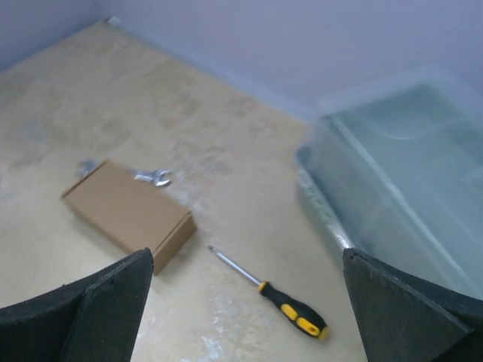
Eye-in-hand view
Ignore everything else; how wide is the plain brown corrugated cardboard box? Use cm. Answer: 9.7 cm
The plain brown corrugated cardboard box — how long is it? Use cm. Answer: 18.6 cm
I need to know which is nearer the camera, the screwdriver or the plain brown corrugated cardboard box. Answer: the screwdriver
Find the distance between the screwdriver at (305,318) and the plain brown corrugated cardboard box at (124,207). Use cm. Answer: 29.4 cm
